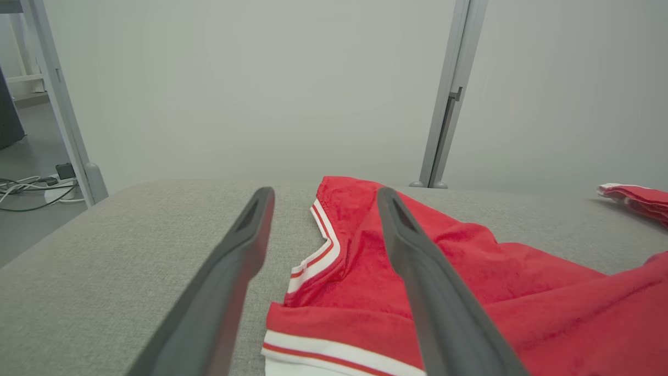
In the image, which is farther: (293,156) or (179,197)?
(293,156)

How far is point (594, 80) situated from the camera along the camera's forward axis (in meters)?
0.615

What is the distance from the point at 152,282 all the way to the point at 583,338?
1.170 feet

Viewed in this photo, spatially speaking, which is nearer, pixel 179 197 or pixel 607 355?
pixel 607 355

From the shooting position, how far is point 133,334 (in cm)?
20.6

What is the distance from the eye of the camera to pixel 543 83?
24.59 inches

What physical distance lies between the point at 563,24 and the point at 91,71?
1.131 meters

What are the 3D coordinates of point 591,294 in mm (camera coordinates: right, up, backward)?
(203, -84, -207)

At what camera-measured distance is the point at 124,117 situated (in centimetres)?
69.6

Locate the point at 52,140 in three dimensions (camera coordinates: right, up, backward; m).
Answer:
(-1.701, 0.286, -1.529)

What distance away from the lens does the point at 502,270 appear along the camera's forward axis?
23.8cm

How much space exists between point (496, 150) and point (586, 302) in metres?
0.588

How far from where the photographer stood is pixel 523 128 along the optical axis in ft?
2.223

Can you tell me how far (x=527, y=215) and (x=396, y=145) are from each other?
0.377 m

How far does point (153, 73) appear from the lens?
0.642 meters

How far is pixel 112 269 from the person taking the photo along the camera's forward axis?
0.265m

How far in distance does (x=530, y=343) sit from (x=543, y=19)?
0.690m

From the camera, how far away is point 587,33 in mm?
568

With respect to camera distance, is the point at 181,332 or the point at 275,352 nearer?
the point at 181,332

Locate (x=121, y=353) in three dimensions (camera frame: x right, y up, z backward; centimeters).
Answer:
(-15.7, -12.2, -19.4)

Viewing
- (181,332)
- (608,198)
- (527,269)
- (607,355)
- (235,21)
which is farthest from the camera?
(235,21)

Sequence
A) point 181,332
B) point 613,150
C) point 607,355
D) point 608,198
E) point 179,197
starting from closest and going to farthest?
point 181,332 → point 607,355 → point 179,197 → point 608,198 → point 613,150

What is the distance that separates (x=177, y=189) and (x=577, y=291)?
20.00 inches
